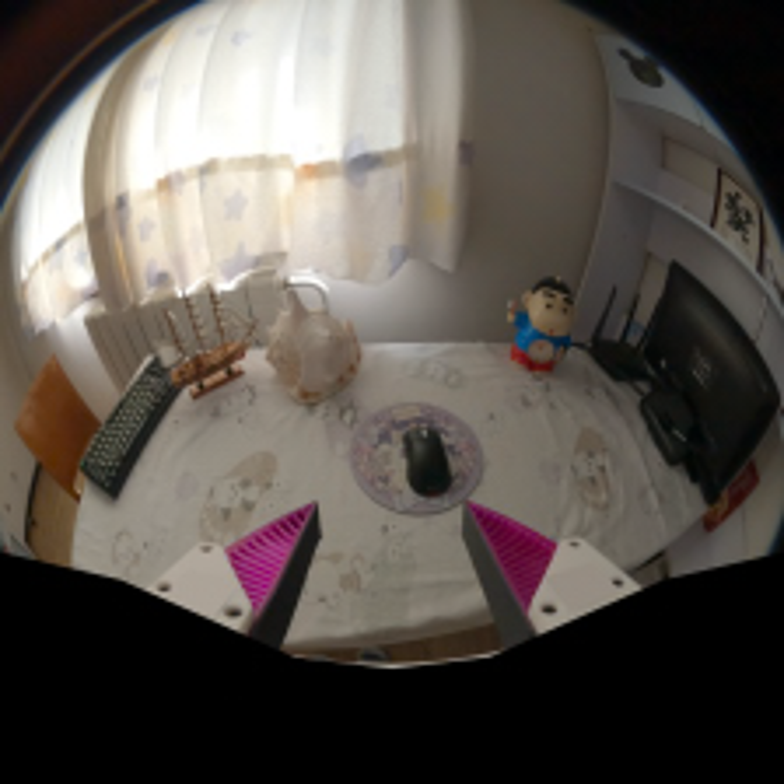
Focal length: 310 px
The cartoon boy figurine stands 214 millimetres high.
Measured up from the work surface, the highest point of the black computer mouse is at 43 millimetres.
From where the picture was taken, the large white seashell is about 529 millimetres away.
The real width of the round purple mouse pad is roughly 222 millimetres.
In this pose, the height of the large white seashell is 140 millimetres.
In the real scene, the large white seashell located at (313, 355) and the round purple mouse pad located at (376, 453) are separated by 203 millimetres, point to point.
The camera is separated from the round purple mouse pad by 504 millimetres.
